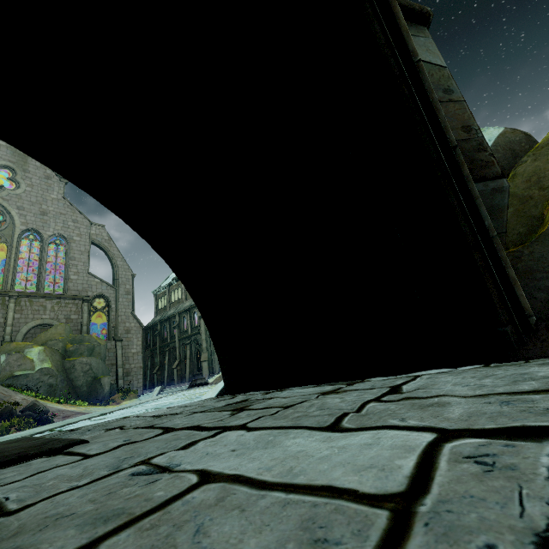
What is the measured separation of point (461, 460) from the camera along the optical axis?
66cm

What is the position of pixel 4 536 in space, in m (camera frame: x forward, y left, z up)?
(0.73, 0.72, -0.70)

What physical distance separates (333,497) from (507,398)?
1.01m

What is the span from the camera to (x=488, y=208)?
3.22 m

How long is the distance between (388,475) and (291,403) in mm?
1584

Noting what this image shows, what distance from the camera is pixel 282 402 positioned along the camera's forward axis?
2.25m

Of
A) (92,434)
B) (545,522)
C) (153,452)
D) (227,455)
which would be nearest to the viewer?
(545,522)

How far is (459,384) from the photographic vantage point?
164 cm

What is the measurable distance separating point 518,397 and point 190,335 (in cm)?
3553

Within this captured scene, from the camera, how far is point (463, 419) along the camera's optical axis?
0.98 meters

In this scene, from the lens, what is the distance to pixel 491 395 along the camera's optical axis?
4.14 ft

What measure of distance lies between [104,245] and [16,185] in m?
9.68

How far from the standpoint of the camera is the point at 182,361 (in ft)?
114

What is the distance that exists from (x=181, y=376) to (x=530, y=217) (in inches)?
1408

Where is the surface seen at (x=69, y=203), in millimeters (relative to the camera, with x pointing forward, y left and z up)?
(31688, 23617, 8169)

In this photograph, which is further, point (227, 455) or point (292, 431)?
point (292, 431)

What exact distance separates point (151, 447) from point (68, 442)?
1.02 metres

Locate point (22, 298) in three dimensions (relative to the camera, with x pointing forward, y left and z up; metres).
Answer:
(25.59, 23.47, -2.28)

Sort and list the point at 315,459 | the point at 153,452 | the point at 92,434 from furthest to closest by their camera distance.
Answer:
the point at 92,434 > the point at 153,452 > the point at 315,459

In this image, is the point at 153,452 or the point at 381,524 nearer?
the point at 381,524

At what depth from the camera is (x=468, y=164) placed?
11.0 ft

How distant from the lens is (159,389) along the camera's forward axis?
2345cm

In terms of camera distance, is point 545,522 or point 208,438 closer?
point 545,522
